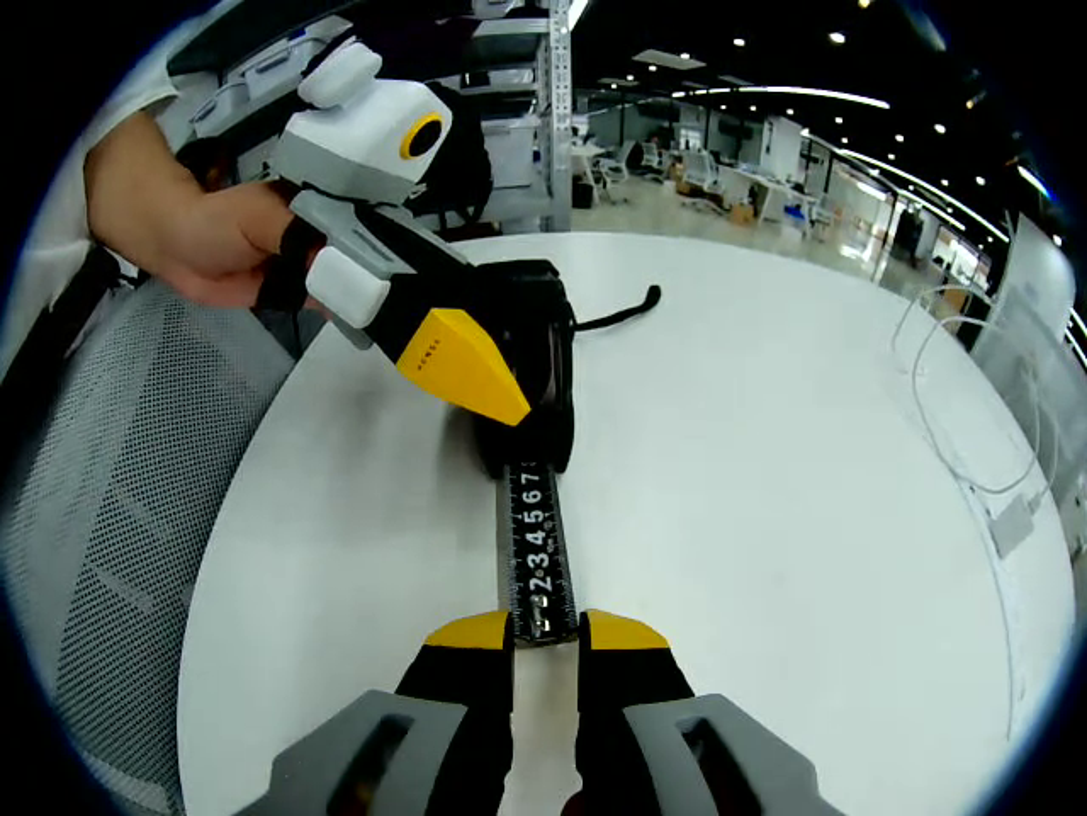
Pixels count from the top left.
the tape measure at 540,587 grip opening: 20 mm
